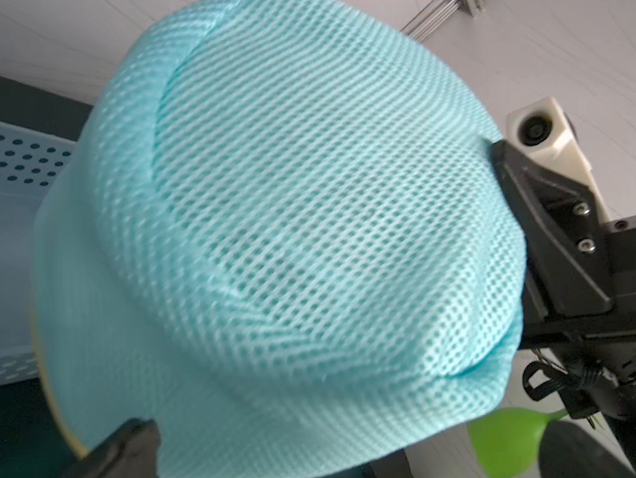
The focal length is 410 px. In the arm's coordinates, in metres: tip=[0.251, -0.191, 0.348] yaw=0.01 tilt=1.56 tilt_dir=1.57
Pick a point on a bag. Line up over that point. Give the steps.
Bag: pixel (291, 241)
Going straight down, the gripper lands: below the image
Error right in the image ≈ -0.036 m
Error up in the image ≈ 0.029 m
Image right, in the arm's axes = (cos(yaw), sin(yaw)) = (cos(0.01), sin(0.01)) = (1.000, 0.010)
Image up, in the arm's axes = (-sin(yaw), cos(yaw)) = (-0.010, 1.000)
Move = error right * image right + error up * image up = -0.036 * (1.000, 0.010) + 0.029 * (-0.010, 1.000) = (-0.036, 0.029) m
New position = tip + move = (0.251, -0.191) + (-0.036, 0.029) = (0.215, -0.162) m
Distance to move = sqrt((-0.036)^2 + 0.029^2) = 0.046 m
Lined up before moving (within 0.02 m)? 0.046 >= 0.02, so no
